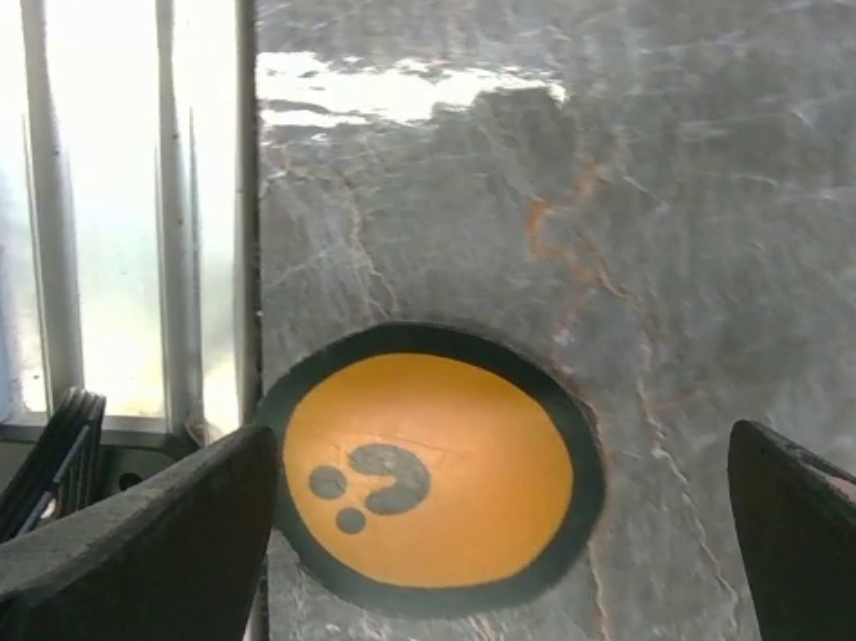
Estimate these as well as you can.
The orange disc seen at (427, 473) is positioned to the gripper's left.
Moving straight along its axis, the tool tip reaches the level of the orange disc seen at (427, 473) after 23 mm.
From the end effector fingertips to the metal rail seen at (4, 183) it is 132 mm.
